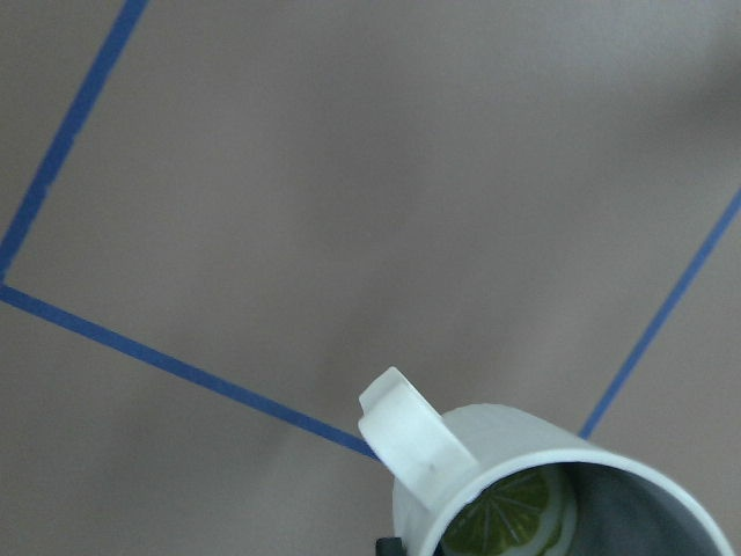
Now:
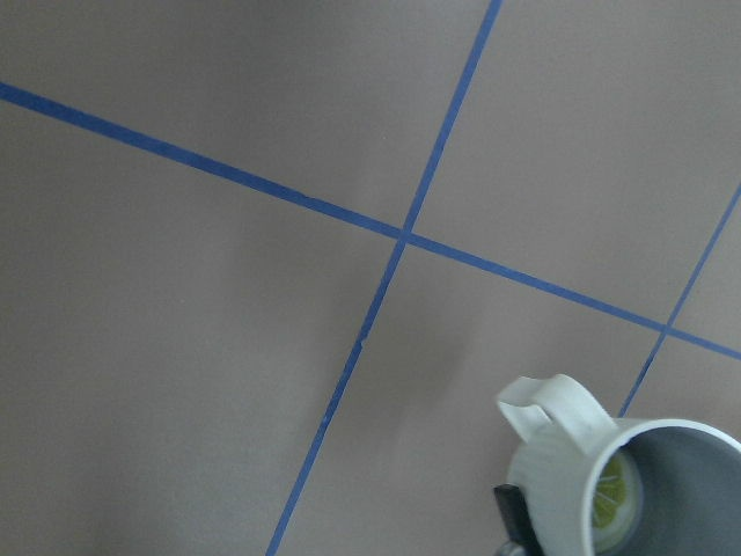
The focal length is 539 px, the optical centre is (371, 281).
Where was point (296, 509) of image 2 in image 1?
out of view
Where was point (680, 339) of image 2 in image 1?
out of view
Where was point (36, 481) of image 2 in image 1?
out of view
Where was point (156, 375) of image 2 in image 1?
out of view
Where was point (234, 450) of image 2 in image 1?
out of view
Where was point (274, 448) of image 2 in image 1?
out of view
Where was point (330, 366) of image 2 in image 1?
out of view
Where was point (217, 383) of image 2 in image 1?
out of view
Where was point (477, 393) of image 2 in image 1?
out of view
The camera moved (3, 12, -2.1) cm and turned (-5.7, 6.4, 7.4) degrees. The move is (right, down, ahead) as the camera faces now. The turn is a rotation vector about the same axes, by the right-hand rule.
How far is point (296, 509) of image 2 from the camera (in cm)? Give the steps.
In image 1: out of view, so can't triangulate
Depth by eye ≈ 52.3 cm
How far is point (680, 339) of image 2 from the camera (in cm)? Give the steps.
In image 1: out of view, so can't triangulate
Depth by eye ≈ 67.3 cm
